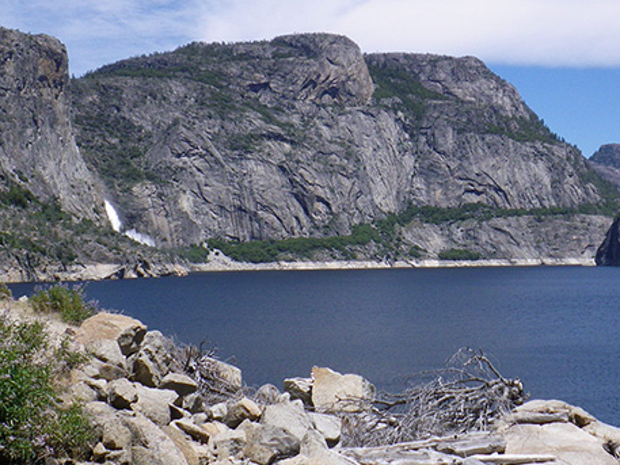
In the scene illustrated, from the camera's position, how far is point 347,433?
12.6m

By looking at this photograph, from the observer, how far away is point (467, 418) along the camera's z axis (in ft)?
45.4

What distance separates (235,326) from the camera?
52215 millimetres

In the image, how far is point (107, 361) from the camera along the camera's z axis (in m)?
10.9

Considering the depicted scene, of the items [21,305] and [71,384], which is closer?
[71,384]

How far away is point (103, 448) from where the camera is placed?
315 inches

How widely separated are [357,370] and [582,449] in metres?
22.4

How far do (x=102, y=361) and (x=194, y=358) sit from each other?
9.25 ft

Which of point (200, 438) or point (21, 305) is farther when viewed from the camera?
point (21, 305)

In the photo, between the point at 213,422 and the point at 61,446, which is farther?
the point at 213,422

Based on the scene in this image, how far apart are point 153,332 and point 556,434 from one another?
21.3 feet

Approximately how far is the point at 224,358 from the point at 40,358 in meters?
25.5

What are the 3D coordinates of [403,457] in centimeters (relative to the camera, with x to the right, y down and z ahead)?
(127, 302, 1085)

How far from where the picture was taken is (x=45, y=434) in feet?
24.1

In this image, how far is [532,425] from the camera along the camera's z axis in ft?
41.1

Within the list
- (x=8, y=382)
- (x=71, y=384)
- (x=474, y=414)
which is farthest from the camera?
(x=474, y=414)

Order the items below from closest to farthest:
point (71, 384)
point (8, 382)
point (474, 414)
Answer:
point (8, 382)
point (71, 384)
point (474, 414)

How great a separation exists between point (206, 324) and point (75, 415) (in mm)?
46080

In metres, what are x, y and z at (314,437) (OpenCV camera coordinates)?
(0.07, 2.57, 10.29)

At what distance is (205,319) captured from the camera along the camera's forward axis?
189ft

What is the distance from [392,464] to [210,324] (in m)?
43.5

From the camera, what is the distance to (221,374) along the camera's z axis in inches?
537

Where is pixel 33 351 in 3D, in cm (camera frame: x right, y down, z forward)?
(-305, 133, 952)
